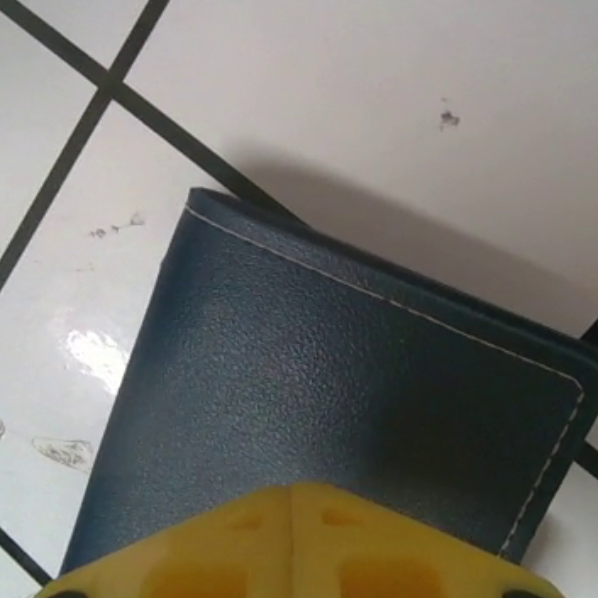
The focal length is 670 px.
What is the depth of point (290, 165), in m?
0.12
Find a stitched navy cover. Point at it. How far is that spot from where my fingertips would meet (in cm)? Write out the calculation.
Where the fingertips would meet: at (292, 521), depth ≈ 9.3 cm
Stitched navy cover: at (295, 359), depth ≈ 11.0 cm
Ahead = object depth − fingertip depth = 11.0 − 9.3 = 1.7 cm
Right of the fingertips ≈ 0.1 cm
Down from the fingertips ≈ -2.0 cm
Total distance = √(ahead² + right² + down²) = √(1.7² + 0.1² + (-2.0)²) = 2.6 cm
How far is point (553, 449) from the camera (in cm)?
10.0
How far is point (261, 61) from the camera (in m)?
0.12
